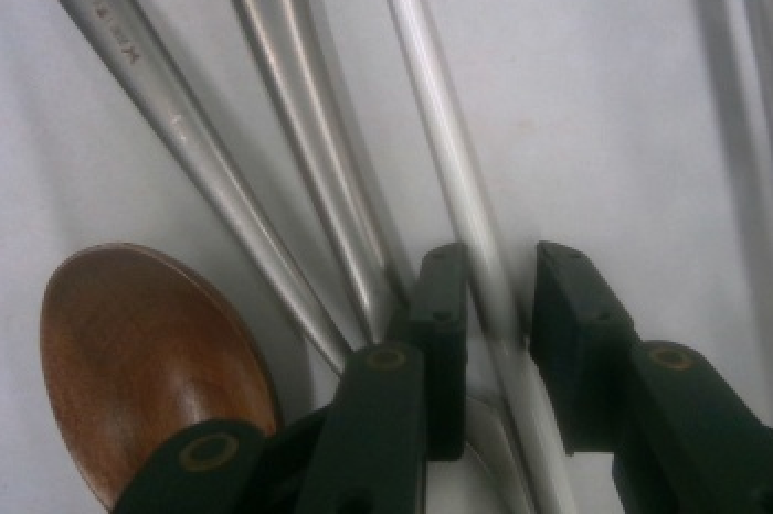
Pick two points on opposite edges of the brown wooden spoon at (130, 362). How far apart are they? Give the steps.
Real span: about 3.8 cm
Edge pixels: (50, 399), (237, 314)
Span in the image = sqrt((237 - 50)^2 + (399 - 314)^2) = 205 px
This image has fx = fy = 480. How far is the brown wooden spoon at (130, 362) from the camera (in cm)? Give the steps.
Depth = focal length * real span / span in the image = 480 * 3.8 / 205 = 8.9 cm
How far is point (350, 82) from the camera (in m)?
0.105
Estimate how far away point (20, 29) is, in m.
0.100
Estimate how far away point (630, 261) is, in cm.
11.2
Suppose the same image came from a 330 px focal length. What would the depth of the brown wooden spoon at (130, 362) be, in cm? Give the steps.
Depth = focal length * real span / span in the image = 330 * 3.8 / 205 = 6.1 cm
